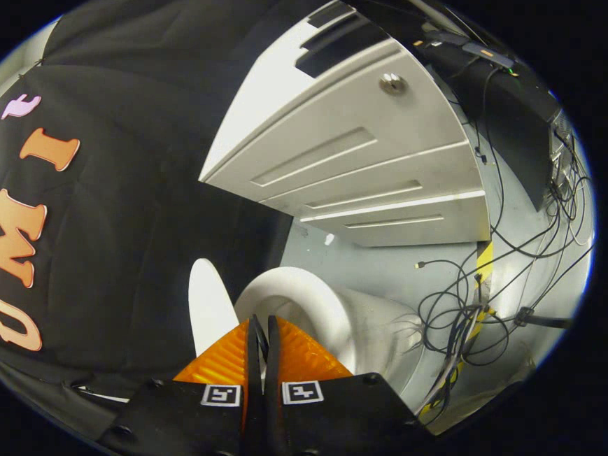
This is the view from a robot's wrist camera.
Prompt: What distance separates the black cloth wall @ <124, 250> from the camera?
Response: About 31 inches.

